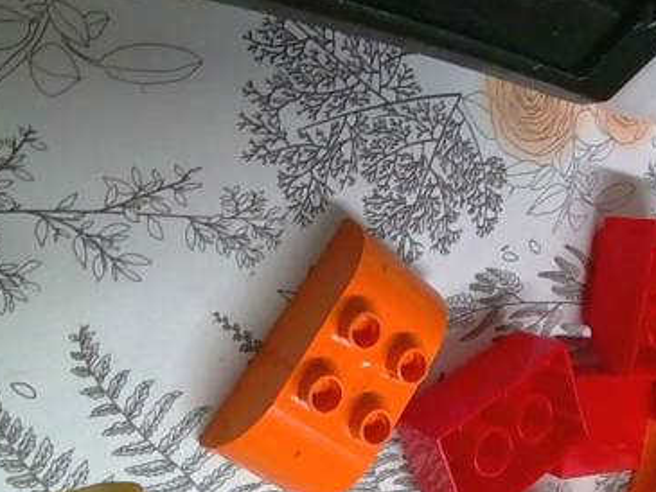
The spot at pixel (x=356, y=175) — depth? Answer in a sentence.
Relative to the camera, the spot at pixel (x=356, y=175) sits at a depth of 17.5 cm.
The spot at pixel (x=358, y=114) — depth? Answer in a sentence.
Relative to the camera, the spot at pixel (x=358, y=114) sits at a depth of 17.4 cm.
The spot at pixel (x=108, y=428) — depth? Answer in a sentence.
Relative to the camera, the spot at pixel (x=108, y=428) sits at a depth of 15.2 cm.
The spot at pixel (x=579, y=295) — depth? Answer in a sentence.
Relative to the camera, the spot at pixel (x=579, y=295) sits at a depth of 21.8 cm.
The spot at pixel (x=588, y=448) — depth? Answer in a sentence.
Relative to the camera, the spot at pixel (x=588, y=448) sits at a depth of 20.2 cm.
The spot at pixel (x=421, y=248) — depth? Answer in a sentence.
Relative to the camera, the spot at pixel (x=421, y=248) sits at a depth of 18.7 cm.
